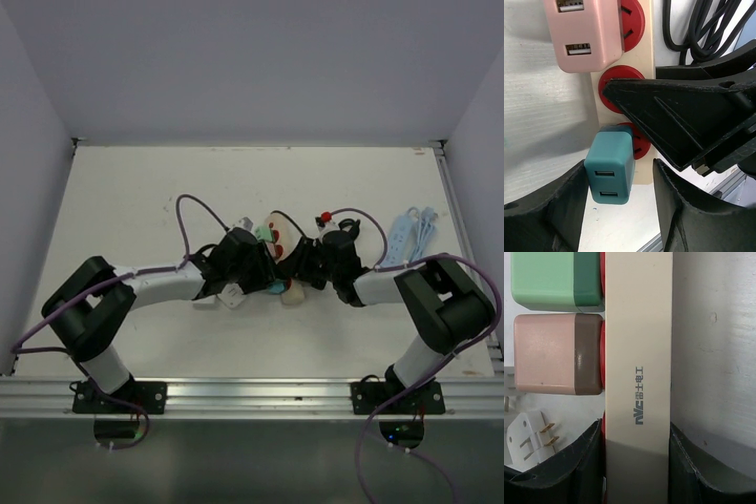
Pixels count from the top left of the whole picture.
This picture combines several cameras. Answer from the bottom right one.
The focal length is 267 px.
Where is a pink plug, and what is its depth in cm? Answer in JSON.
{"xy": [548, 355], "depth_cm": 12.4}
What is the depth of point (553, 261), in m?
0.116
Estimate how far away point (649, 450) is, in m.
0.114
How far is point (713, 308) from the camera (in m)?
0.135
